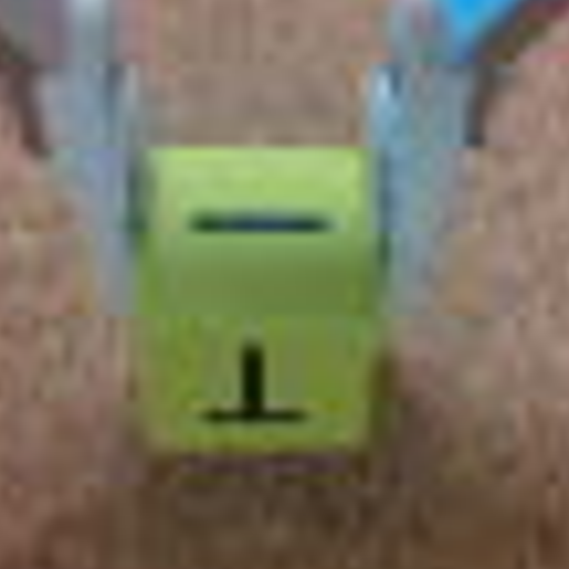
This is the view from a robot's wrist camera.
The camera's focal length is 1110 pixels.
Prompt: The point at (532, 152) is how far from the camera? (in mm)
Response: 238

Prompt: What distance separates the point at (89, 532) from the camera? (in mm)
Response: 192

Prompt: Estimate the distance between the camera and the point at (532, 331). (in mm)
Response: 210

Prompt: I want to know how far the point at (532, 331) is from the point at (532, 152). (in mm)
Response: 47

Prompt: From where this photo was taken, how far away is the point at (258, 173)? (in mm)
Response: 182

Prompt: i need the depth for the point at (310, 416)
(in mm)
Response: 190

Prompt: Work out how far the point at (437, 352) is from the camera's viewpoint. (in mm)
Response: 208

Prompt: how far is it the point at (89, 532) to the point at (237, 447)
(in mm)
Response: 29

